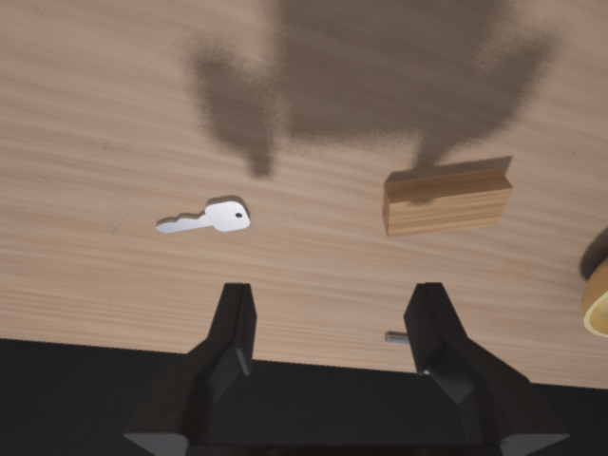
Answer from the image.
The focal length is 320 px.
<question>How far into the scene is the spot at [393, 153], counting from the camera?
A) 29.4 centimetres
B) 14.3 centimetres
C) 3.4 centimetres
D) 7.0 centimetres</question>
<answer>B) 14.3 centimetres</answer>
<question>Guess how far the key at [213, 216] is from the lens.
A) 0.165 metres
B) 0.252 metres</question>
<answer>A) 0.165 metres</answer>
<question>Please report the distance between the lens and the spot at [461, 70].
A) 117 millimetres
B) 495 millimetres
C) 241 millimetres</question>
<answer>A) 117 millimetres</answer>
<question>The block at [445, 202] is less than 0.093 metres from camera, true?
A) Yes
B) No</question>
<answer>B) No</answer>
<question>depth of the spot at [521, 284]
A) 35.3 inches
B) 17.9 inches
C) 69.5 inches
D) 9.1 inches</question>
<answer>D) 9.1 inches</answer>
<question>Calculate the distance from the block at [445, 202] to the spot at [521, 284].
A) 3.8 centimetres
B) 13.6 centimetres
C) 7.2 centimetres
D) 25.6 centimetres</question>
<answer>B) 13.6 centimetres</answer>
